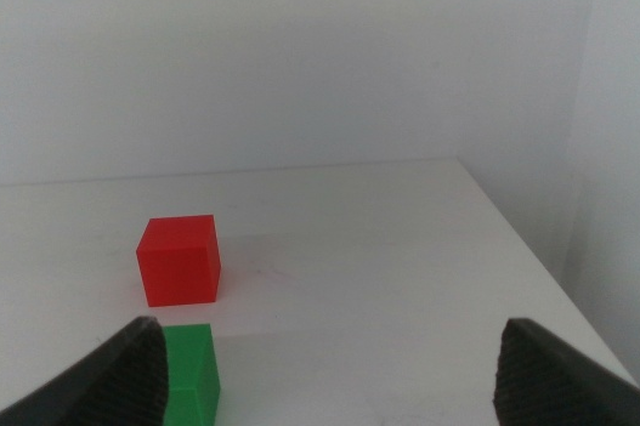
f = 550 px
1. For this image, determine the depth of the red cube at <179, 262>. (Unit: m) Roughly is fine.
0.41 meters
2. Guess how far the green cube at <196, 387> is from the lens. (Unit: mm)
281 millimeters
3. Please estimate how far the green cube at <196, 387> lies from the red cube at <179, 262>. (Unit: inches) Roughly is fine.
6 inches
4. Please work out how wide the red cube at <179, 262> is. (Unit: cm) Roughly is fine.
6 centimeters
